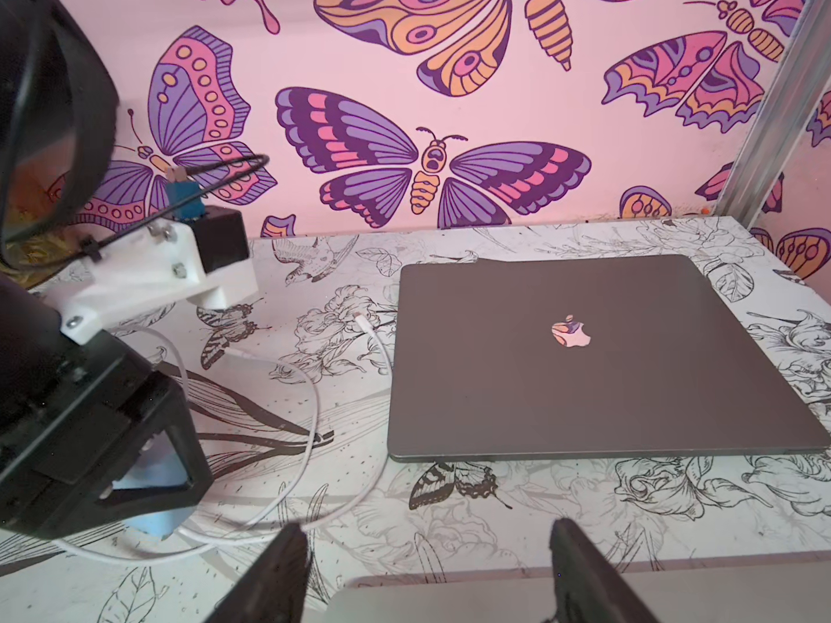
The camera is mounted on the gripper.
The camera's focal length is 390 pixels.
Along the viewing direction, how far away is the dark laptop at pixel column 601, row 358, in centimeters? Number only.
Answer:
32.3
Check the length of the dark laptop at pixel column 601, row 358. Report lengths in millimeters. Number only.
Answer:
302
